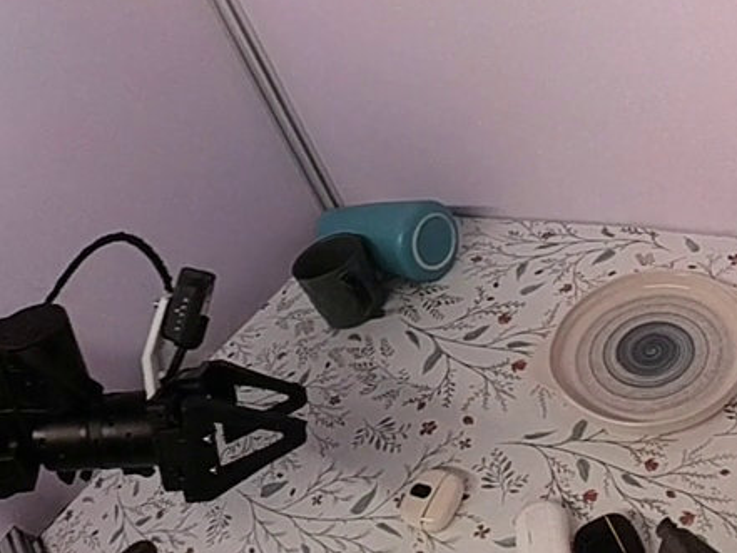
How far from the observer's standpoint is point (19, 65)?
619 mm

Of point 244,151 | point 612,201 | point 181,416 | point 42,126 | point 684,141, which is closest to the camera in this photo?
point 181,416

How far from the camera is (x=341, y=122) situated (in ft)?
2.763

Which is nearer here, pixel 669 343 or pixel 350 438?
pixel 669 343

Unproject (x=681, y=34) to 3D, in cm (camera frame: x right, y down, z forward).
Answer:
(28.1, -22.3, 43.4)

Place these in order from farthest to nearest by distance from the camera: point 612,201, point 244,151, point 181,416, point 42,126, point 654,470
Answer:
point 244,151
point 42,126
point 612,201
point 654,470
point 181,416

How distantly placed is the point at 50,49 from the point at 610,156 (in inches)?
28.21

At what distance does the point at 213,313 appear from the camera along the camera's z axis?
0.870 meters

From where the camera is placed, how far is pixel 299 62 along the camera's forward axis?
80.7 centimetres

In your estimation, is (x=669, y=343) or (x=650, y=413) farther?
(x=669, y=343)

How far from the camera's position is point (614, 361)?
466 mm

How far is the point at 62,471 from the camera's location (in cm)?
36.4

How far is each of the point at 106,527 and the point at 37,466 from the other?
0.289m

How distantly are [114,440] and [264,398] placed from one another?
7.66 inches

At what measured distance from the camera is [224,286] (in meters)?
0.881

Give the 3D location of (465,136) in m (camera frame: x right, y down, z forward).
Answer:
(0.121, -0.178, 0.701)

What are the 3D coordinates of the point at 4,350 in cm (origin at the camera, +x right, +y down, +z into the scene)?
(-24.1, 4.7, 32.3)

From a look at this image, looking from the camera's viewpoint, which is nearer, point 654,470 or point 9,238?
point 654,470

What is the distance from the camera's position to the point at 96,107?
0.704 m

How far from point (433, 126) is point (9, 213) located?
22.49 inches

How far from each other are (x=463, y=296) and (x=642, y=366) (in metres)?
0.246

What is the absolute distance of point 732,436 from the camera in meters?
0.362

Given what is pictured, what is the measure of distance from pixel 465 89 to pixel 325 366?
369mm
